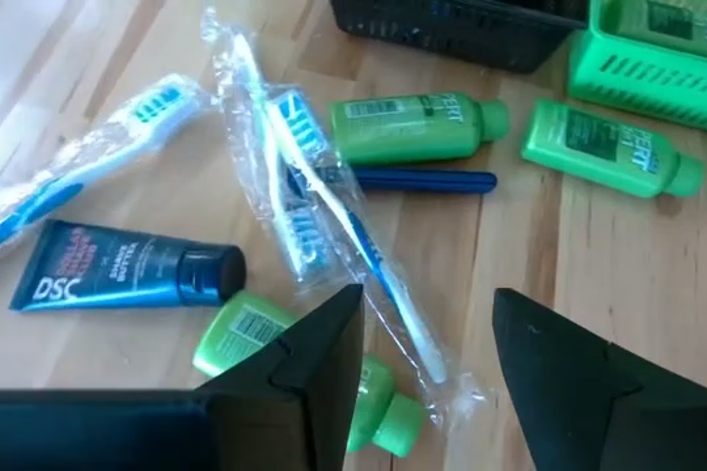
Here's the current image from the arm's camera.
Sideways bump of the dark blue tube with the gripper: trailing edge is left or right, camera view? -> right
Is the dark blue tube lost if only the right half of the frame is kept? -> yes
